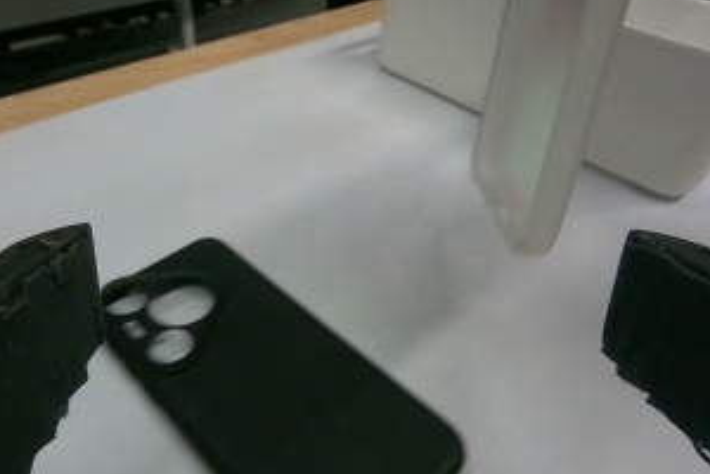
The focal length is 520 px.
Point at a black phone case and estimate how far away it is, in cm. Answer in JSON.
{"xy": [278, 401], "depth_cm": 20.3}
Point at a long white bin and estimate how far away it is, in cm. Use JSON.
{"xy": [659, 74], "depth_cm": 29.3}
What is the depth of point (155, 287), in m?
0.244
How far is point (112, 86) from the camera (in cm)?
46.5
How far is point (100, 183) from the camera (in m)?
0.321
